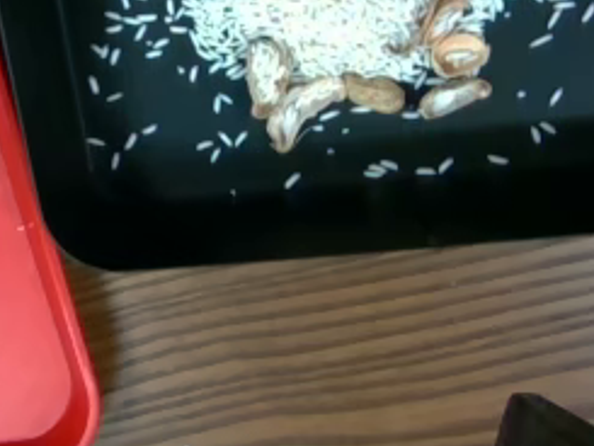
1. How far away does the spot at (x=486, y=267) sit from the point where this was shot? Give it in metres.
0.32 m
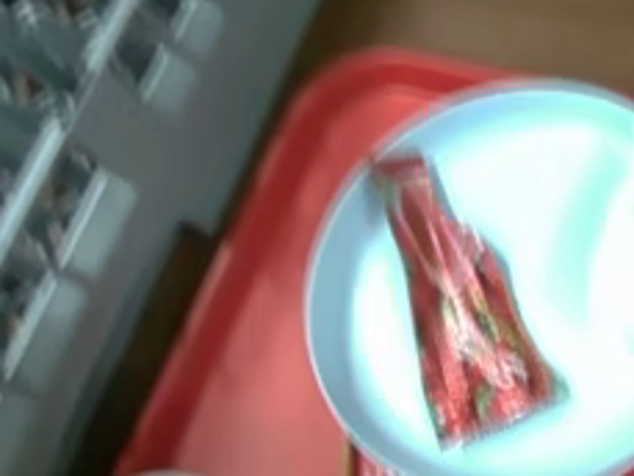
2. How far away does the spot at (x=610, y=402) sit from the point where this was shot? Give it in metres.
0.34 m
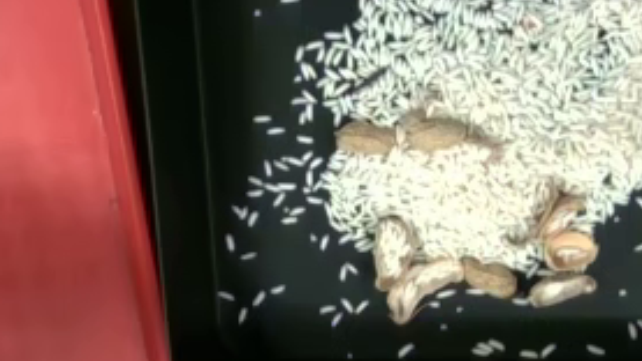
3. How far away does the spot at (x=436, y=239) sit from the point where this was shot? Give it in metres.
0.29 m
